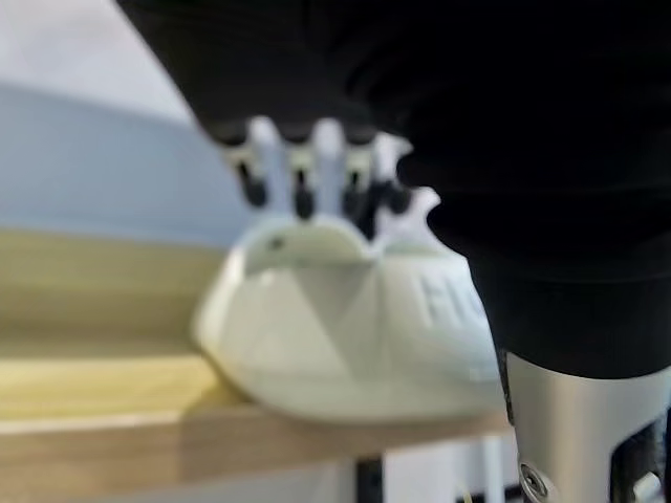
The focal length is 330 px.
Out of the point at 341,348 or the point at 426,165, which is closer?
the point at 426,165

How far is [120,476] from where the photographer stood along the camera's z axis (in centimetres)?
9.8

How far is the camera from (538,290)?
0.242ft

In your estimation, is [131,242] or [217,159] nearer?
[131,242]

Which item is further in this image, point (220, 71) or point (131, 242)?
point (131, 242)

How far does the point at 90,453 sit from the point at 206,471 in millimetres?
34

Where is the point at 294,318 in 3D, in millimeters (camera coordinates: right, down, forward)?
(-18, 18, 121)

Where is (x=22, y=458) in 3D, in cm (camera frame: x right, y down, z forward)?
(-8.8, 5.2, 8.9)

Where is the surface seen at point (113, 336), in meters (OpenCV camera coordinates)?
(-0.178, 0.052, 0.256)

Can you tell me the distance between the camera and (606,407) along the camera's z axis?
79 millimetres

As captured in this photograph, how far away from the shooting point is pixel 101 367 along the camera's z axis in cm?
12.6

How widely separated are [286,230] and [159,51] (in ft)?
0.36

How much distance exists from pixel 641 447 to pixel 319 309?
97 millimetres

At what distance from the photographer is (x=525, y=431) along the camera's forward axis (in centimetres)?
9.5

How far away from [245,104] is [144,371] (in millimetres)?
106

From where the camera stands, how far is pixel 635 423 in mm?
79

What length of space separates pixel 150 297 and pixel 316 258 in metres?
0.17

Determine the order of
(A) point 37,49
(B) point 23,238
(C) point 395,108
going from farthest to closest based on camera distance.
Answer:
(A) point 37,49, (B) point 23,238, (C) point 395,108

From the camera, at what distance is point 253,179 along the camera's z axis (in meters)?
0.16

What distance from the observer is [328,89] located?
0.270ft

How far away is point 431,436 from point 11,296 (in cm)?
30.3

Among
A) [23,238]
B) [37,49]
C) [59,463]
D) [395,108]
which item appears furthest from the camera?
[37,49]

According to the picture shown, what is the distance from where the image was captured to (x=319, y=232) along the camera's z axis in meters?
0.19
